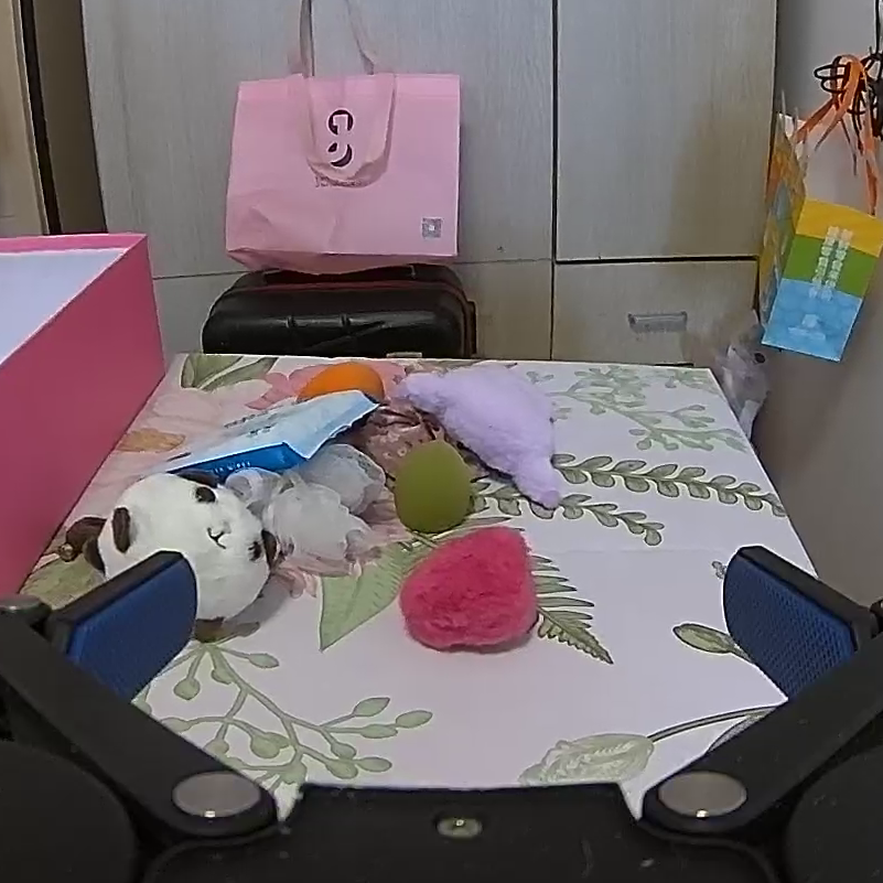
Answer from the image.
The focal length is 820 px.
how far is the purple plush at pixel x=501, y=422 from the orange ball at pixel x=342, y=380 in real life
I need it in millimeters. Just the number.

95

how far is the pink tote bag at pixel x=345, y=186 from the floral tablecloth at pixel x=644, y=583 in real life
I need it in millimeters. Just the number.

799

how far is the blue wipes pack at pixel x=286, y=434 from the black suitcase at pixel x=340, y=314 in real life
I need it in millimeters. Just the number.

668

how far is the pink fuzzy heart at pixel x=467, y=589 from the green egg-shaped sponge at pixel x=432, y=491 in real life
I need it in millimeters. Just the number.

91

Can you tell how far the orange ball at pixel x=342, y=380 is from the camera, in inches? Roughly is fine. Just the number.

19

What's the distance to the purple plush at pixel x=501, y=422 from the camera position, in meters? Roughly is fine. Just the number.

0.45

